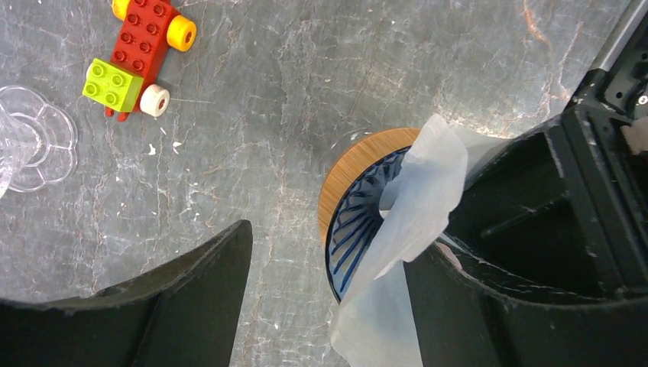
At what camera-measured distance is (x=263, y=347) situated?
37.3 cm

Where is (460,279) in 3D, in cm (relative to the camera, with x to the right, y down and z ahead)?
(3.2, 2.3, 8.1)

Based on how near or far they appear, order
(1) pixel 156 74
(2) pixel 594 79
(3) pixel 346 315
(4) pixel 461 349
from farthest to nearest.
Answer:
(2) pixel 594 79 > (1) pixel 156 74 > (3) pixel 346 315 > (4) pixel 461 349

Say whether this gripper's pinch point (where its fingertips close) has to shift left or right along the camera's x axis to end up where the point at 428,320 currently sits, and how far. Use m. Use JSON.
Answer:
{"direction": "right", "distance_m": 0.034}

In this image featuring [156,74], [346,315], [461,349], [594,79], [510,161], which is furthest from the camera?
[594,79]

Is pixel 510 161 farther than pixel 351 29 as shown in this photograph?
No

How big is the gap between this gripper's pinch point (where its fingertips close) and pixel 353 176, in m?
0.045

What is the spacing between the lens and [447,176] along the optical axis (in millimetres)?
118

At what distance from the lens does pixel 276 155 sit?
12.86 inches

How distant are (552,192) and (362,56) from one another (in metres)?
0.243

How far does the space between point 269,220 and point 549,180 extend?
0.272 m

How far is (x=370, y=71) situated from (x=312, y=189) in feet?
0.419

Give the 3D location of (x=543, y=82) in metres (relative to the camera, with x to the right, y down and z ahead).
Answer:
(0.211, -0.101, 0.322)

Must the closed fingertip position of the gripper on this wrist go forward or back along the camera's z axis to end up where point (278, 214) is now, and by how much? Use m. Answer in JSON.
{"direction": "forward", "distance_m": 0.191}

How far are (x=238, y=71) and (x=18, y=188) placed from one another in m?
0.244

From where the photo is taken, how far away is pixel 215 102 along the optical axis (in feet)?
1.028

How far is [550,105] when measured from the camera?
327 mm

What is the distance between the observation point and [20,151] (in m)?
0.311

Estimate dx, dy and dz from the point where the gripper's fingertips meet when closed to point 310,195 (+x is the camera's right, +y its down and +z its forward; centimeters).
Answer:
(-1.7, -0.8, 18.8)

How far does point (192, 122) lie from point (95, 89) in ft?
0.264

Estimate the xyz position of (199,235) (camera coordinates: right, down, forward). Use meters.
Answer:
(-0.134, 0.052, 0.341)

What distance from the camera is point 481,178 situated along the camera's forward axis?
0.424 feet

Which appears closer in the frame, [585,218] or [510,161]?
[585,218]

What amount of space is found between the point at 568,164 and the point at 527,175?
0.023 metres

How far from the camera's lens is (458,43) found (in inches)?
12.26

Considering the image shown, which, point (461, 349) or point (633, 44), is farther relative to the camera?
point (633, 44)

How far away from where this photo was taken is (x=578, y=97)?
1.074 feet
